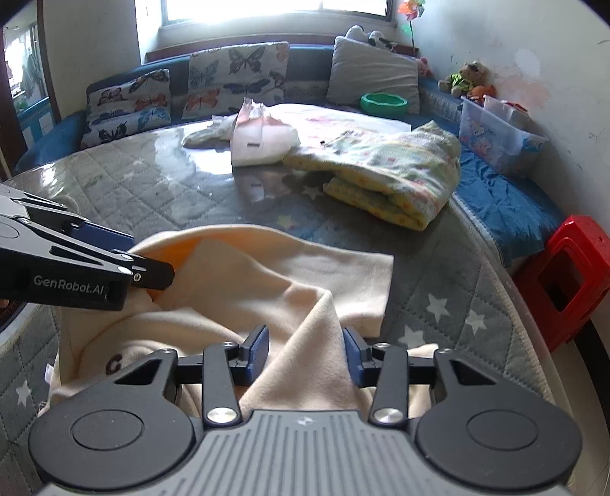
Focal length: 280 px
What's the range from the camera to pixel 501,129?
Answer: ~0.934 m
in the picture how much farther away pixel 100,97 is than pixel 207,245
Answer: ~1.016 m
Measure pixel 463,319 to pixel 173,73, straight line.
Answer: ~1.904 m
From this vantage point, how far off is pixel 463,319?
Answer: ~0.199 m
